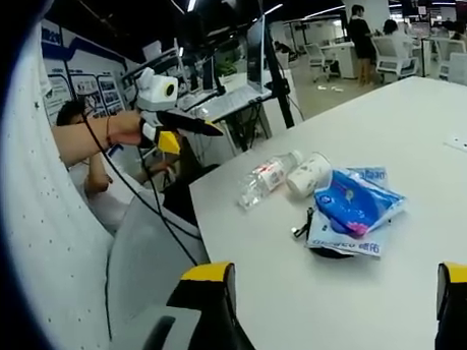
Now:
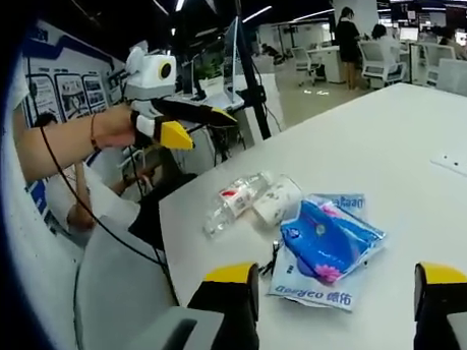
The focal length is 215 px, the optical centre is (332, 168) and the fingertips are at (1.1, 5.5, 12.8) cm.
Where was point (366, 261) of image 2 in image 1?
[389, 219]
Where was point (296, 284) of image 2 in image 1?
[331, 238]
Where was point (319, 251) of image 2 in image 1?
[350, 211]
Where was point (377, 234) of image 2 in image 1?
[399, 198]
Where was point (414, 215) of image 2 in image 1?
[429, 186]
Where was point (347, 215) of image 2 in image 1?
[371, 184]
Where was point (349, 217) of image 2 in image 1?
[373, 186]
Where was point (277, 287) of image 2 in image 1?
[314, 240]
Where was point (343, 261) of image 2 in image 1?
[370, 219]
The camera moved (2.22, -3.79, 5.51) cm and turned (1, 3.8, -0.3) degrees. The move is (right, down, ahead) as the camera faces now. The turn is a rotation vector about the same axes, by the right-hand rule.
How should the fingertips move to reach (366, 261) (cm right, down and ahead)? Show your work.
In image 1: (389, 219)
Lens distortion: too large to triangulate
Estimated depth ≈ 26.2 cm
Right of the camera ≈ 4.5 cm
Down from the camera ≈ 12.2 cm
Offset = (right, down, depth) - fingertips = (4.5, 12.2, 26.2) - (1.1, 5.5, 12.8) = (3.4, 6.7, 13.4) cm
Between the fingers? no
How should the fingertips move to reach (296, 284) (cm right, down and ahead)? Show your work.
In image 1: (331, 238)
Lens distortion: too large to triangulate
Estimated depth ≈ 23.3 cm
Right of the camera ≈ -4.4 cm
Down from the camera ≈ 14.2 cm
Offset = (right, down, depth) - fingertips = (-4.4, 14.2, 23.3) - (1.1, 5.5, 12.8) = (-5.5, 8.7, 10.5) cm
Between the fingers? no
